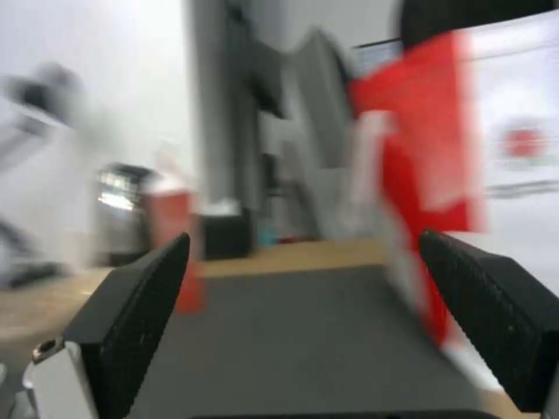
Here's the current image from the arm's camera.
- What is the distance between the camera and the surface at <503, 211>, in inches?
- about 11.2 in
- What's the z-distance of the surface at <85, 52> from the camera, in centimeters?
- about 91.0 cm
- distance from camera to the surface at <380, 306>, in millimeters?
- about 479 mm
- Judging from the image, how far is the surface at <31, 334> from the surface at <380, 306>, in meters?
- about 0.501 m
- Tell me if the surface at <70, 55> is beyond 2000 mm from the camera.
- no
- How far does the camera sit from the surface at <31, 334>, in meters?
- about 0.353 m
